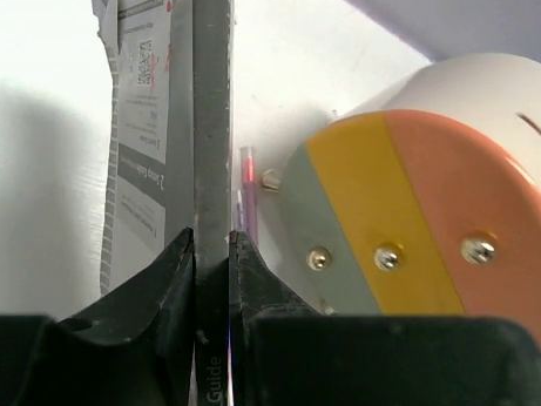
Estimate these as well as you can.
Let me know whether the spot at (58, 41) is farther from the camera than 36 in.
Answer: No.
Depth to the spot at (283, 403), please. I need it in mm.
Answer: 34 mm.
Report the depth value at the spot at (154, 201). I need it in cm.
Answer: 17.3 cm.
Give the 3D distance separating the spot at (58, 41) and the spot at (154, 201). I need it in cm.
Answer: 27.5 cm.
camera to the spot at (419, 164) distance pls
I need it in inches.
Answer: 13.3 in.
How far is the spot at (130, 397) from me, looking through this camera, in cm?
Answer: 5.6 cm.
